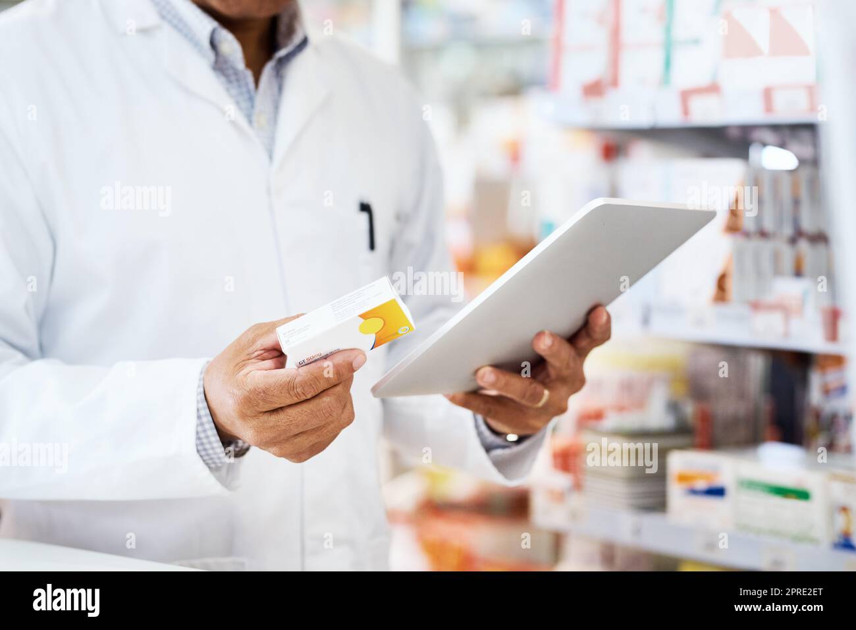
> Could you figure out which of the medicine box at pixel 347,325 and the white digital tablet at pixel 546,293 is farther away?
The white digital tablet.
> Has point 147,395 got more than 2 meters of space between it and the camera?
No.
